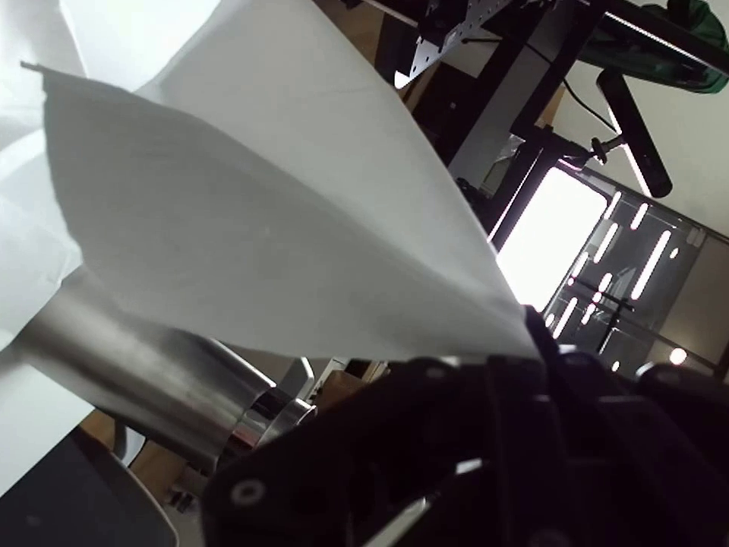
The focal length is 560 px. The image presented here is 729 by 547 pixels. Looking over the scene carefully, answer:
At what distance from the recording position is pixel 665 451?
3.38 inches

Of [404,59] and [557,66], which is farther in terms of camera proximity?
[557,66]

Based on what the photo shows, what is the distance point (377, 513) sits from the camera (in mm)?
105

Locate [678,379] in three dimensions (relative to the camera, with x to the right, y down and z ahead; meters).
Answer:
(0.067, 0.022, 0.113)

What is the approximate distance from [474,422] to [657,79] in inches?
99.48

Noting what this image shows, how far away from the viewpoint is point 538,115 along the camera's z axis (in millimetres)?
734

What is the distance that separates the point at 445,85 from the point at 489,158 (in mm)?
1606

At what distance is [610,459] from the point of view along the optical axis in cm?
9.3

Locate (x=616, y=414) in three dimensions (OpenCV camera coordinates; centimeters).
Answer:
(4.5, 2.5, 9.6)

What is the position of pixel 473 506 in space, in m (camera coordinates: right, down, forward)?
(0.017, 0.036, 0.085)

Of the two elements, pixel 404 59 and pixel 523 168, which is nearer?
pixel 404 59

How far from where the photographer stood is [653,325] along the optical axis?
14.254 feet

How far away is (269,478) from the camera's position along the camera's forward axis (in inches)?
3.54

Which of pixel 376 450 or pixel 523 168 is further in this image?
pixel 523 168

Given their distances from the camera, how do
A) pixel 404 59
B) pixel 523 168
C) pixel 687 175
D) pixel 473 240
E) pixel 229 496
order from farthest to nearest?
pixel 687 175, pixel 523 168, pixel 404 59, pixel 473 240, pixel 229 496

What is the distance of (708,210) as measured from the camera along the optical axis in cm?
389.8

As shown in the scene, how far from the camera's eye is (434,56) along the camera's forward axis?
0.570 m

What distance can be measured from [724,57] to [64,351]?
36.02 inches

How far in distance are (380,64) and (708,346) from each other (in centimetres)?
458.2

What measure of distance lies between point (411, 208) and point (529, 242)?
1.272 m

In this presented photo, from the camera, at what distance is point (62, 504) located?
740 millimetres

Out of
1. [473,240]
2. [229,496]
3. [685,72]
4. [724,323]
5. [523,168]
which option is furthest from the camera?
[724,323]

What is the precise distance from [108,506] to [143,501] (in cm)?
4.9
